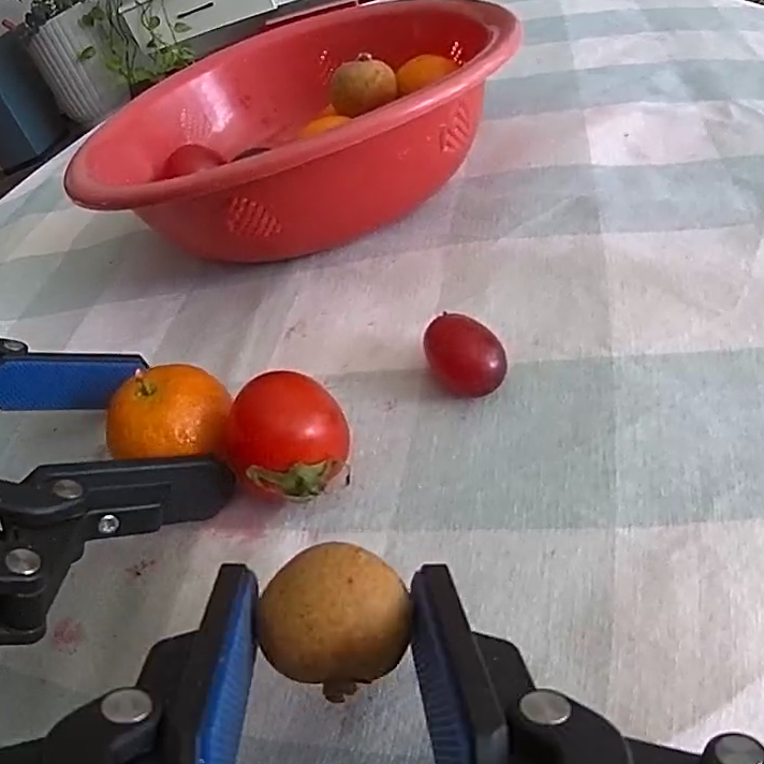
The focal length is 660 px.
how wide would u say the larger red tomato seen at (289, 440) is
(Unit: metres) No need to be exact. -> 0.03
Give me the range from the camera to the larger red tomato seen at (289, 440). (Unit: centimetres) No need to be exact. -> 15
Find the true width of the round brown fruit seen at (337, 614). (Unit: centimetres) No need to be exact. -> 3
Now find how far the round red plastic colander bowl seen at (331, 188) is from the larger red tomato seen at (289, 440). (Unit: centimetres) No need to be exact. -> 9
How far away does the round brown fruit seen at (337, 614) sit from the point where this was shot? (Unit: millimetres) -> 107
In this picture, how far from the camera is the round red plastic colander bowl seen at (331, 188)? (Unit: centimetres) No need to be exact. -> 20
